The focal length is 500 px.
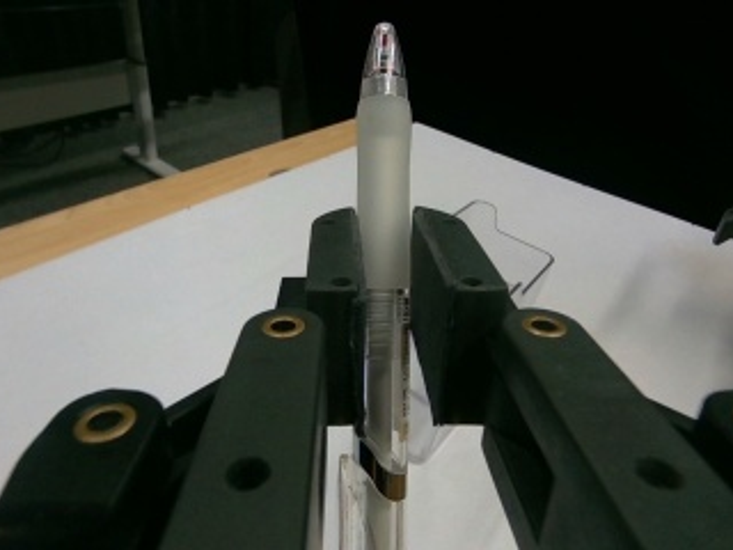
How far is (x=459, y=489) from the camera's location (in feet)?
0.90

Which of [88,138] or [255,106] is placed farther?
[255,106]

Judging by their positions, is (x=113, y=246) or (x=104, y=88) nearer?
(x=113, y=246)

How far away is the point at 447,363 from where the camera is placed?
85 mm

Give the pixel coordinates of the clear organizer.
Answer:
(505, 246)

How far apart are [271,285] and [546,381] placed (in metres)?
0.35

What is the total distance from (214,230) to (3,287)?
16.7 centimetres

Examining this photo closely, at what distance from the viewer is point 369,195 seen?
0.389ft

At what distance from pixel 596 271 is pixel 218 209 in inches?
14.35

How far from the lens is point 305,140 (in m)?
0.69

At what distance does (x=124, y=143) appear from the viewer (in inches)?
82.02

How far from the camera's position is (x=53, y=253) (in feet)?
1.36

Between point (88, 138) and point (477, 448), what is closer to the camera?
point (477, 448)

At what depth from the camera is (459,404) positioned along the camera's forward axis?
8.7cm

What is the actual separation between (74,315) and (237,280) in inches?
4.63

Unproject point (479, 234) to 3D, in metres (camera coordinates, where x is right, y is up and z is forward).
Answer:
(0.076, 0.027, 0.337)

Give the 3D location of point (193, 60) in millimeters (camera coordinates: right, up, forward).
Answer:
(-850, 1052, 2402)

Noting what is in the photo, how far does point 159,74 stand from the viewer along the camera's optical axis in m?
2.29
